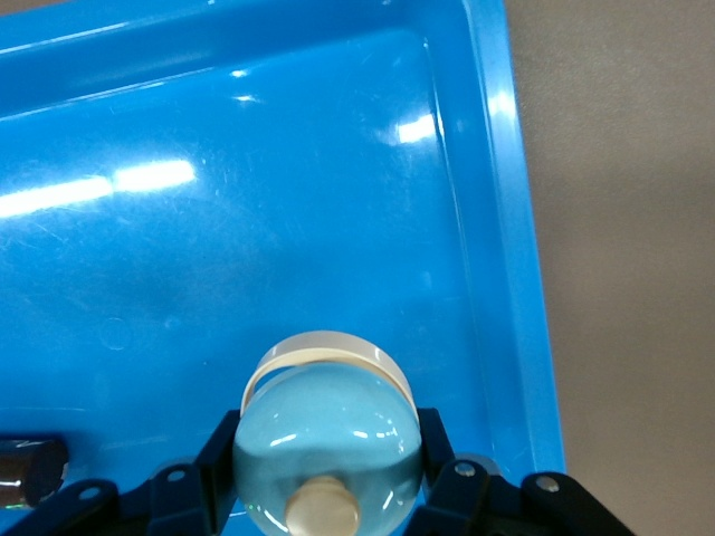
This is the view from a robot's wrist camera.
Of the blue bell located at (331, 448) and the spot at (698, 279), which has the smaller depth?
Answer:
blue bell located at (331, 448)
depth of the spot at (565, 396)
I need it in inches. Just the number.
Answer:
8.4
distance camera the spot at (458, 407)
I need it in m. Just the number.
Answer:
0.211
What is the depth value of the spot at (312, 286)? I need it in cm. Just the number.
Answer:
20.3
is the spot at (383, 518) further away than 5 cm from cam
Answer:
Yes.
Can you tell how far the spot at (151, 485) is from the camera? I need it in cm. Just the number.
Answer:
10.9
